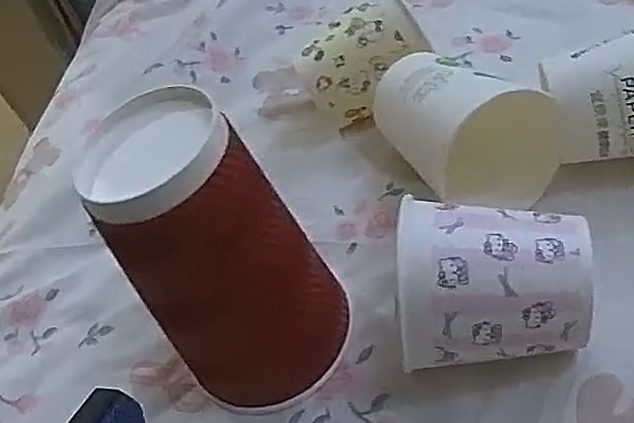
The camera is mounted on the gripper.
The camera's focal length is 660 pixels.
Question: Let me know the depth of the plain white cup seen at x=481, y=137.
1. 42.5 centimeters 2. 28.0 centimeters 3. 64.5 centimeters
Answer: 2

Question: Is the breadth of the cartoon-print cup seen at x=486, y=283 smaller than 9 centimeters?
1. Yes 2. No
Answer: 1

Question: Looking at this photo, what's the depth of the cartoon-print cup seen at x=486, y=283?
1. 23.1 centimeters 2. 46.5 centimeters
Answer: 1

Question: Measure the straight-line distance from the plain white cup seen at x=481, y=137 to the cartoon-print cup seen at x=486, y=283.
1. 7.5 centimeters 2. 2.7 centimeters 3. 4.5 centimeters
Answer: 1

